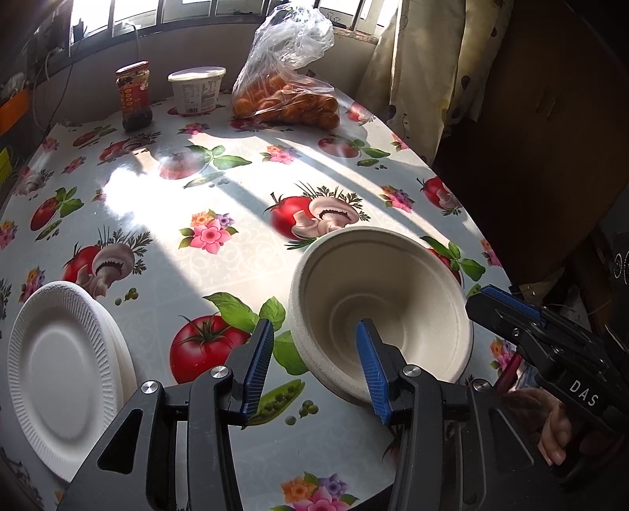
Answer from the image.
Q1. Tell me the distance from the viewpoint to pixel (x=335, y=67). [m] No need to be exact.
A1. About 0.56 meters from the camera.

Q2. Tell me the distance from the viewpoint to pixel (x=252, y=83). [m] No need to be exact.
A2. About 0.33 meters from the camera.

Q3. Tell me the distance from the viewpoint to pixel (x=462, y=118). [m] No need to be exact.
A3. About 0.72 meters from the camera.

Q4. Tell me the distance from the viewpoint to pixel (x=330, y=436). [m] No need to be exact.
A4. About 0.14 meters from the camera.

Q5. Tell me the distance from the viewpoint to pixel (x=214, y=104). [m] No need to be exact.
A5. About 0.39 meters from the camera.

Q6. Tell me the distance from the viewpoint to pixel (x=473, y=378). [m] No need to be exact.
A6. About 0.18 meters from the camera.

